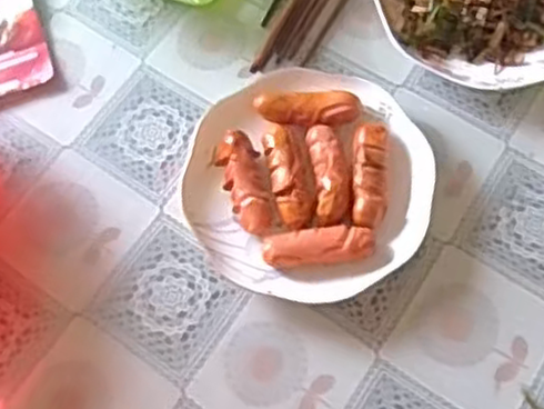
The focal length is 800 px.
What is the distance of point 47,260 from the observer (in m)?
0.671

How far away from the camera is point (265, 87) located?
68.4cm

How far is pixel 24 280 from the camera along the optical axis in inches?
26.15

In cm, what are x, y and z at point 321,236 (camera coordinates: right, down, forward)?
(3.9, 2.4, 62.6)

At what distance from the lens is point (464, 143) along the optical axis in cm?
69.3

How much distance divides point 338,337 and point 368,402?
0.174ft

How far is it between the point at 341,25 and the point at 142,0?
197mm

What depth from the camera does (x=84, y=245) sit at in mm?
675

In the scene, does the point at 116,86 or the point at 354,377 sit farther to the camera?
the point at 116,86

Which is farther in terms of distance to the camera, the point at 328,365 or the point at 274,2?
the point at 274,2

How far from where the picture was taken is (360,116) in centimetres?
66.9

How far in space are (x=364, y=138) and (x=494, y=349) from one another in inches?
7.62

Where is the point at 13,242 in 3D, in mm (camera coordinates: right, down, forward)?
(-216, 31, 678)

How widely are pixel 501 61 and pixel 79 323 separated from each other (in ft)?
1.399

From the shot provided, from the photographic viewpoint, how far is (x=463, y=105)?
709 mm

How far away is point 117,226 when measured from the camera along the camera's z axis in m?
0.680

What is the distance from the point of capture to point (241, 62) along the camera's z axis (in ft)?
2.414

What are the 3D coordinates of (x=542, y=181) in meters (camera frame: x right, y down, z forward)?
(0.230, -0.020, 0.673)

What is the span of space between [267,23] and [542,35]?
255 millimetres

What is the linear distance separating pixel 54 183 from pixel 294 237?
0.223m

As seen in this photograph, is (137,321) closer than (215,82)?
Yes
